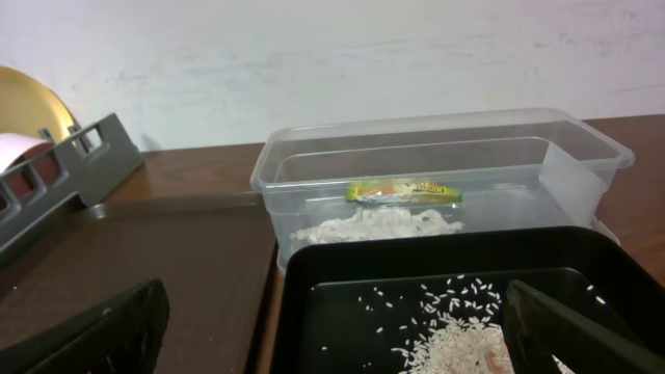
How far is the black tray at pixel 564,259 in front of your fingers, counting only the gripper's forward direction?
17.7 centimetres
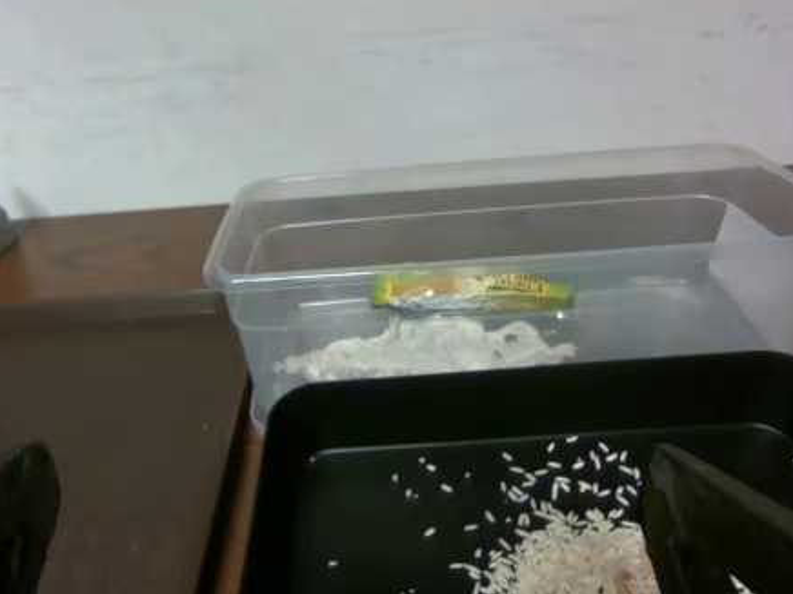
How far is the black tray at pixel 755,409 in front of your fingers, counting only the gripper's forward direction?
17.7 centimetres
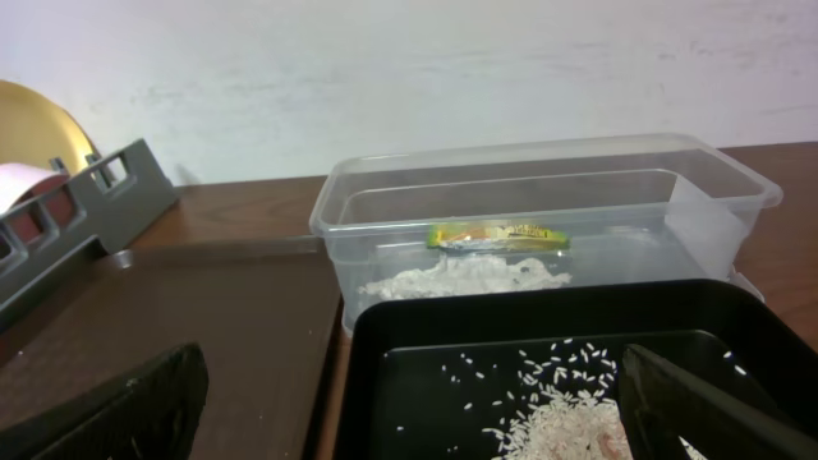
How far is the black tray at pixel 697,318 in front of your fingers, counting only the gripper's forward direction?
17.7 centimetres
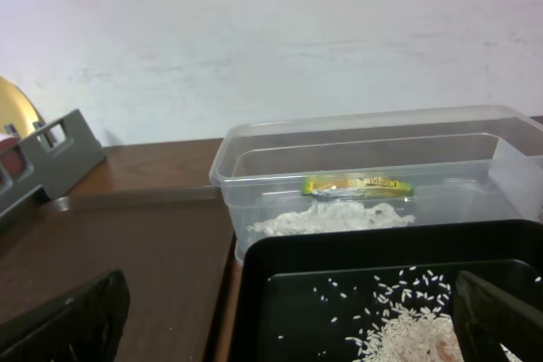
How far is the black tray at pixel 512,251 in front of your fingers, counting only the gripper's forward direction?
17.7 centimetres
